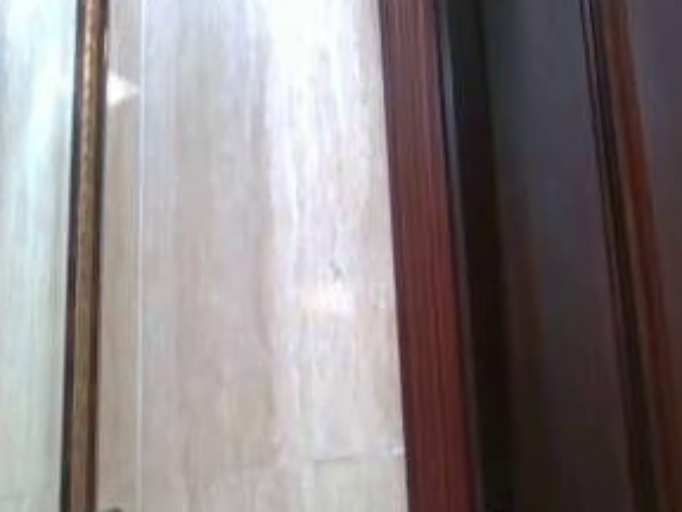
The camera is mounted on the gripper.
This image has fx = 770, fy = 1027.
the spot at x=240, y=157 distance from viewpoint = 0.989 meters.
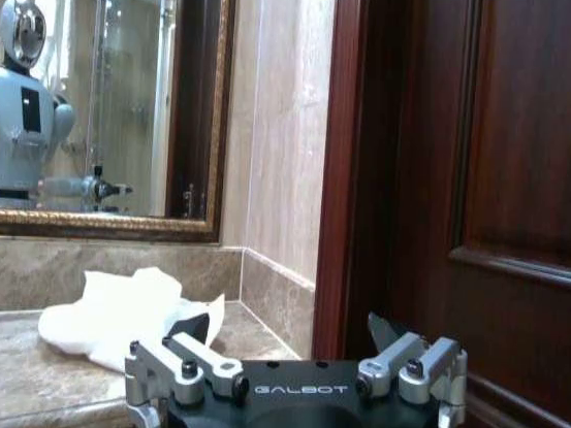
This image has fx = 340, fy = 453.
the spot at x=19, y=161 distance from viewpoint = 1.218 meters.
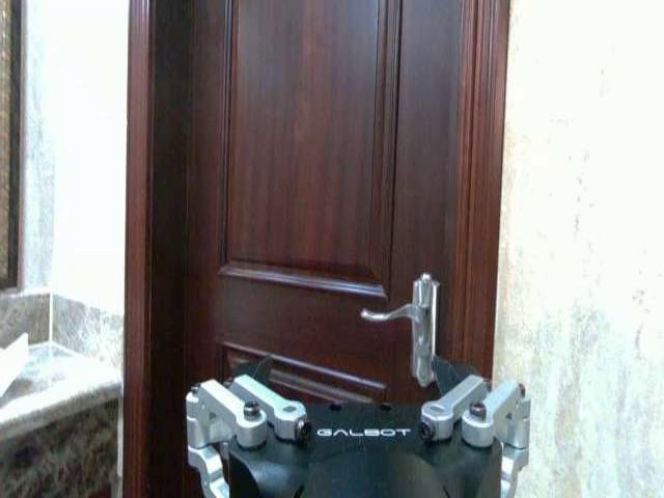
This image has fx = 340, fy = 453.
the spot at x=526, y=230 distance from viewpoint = 0.440 meters.
